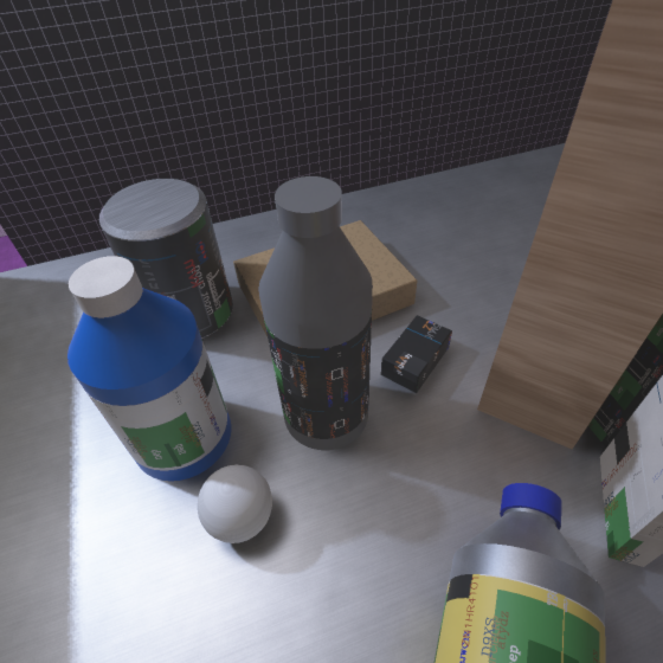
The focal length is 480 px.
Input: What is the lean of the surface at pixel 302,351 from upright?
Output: 0 deg
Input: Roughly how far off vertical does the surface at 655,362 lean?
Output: 0 deg
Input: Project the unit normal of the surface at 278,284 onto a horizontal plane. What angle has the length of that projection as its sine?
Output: 64 deg
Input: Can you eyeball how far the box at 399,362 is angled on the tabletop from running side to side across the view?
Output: 55 deg
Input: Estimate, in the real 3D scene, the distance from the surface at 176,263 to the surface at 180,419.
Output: 11.8 centimetres
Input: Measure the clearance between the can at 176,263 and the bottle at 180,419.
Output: 5.0 centimetres
